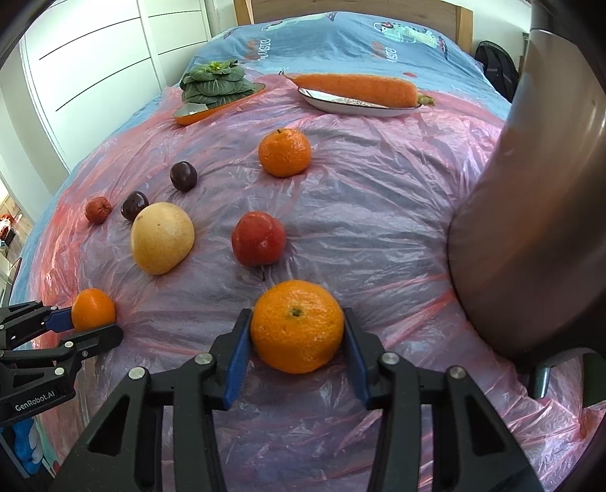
Looking at this photo, is the spot at pixel (399, 211) or the spot at pixel (220, 342) farther from where the picture was taken? Tell me briefly.

The spot at pixel (399, 211) is further.

Estimate the distance that separates the spot at pixel (399, 211) and the mandarin located at (297, 326). In cm, please. Tell me briefly.

approx 10.8 cm

Tell me the distance from the viewpoint to the mandarin located at (297, 326). In cm, please. Tell me briefly.

About 9.1 cm.

Give an estimate of the distance between the spot at pixel (220, 342) and the spot at pixel (267, 277). In cm, please. Tell me briefly.

roughly 5.4 cm

How far does the spot at pixel (313, 193) lie from the point of view of this shot, in cm? Tell me briefly.

Around 16.2 cm.

What is the Euclidean distance between the spot at pixel (311, 168) and the spot at pixel (313, 193), in cm? Tell me briefly.

The distance is about 3.2 cm.

For this image, determine the depth of the spot at pixel (409, 368). In cm, please. Tell me briefly.

Around 6.9 cm.

